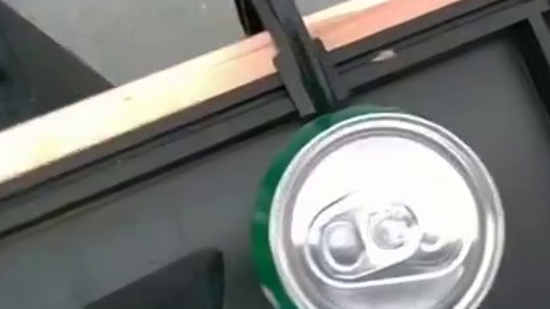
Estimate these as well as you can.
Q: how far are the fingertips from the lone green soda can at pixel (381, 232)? 1.1 cm.
